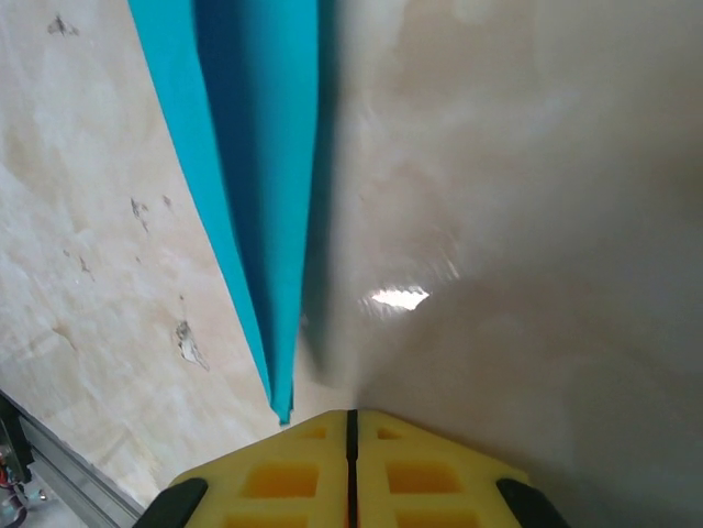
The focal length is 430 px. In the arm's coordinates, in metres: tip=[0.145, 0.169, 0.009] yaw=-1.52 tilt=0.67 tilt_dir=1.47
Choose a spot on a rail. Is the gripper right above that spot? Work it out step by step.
Rail: at (44, 473)
Spot straight below the gripper: (359, 428)
Offset right in the picture ≈ -0.299 m
Offset up in the picture ≈ -0.197 m
Picture right, in the arm's axes = (cos(yaw), sin(yaw)) = (cos(-1.52), sin(-1.52)) = (0.051, -0.999)
Picture up, in the arm's axes = (-sin(yaw), cos(yaw)) = (0.999, 0.051)
Move = offset right × picture right + offset up × picture up = -0.299 × (0.051, -0.999) + (-0.197) × (0.999, 0.051) = (-0.212, 0.289) m
Goal = tip + move = (0.145, 0.169) + (-0.212, 0.289) = (-0.067, 0.458) m
Distance to move = √((-0.212)² + 0.289²) = 0.358 m
Lined up (within 0.02 m)? 0.358 ≥ 0.02, so no
